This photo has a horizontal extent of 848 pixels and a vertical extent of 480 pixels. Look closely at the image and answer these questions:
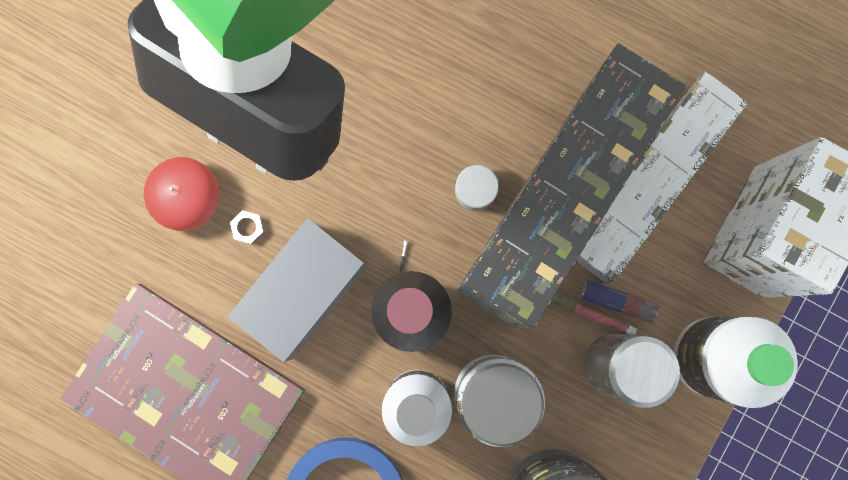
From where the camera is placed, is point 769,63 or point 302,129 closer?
point 302,129

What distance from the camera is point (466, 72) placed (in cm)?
94.0

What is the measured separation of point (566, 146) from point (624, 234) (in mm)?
156

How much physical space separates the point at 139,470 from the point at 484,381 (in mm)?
327

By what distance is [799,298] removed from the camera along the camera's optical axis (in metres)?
1.840

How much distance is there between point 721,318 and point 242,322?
15.38 inches

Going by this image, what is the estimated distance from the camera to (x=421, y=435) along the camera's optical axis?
0.783 metres

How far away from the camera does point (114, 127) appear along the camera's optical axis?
0.936 metres

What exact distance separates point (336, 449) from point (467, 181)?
0.828 ft

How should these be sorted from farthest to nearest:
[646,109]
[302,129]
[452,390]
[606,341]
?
1. [452,390]
2. [606,341]
3. [646,109]
4. [302,129]

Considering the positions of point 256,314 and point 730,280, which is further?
point 730,280

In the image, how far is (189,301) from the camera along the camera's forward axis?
92.5 cm

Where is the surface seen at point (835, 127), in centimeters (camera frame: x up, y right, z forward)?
(9.9, 36.4, 93.6)

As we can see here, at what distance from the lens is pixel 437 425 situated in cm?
80.8

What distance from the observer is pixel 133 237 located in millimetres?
929

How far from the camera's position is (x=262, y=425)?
2.947 ft

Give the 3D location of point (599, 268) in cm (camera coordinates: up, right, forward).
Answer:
(-2.4, 14.7, 88.9)
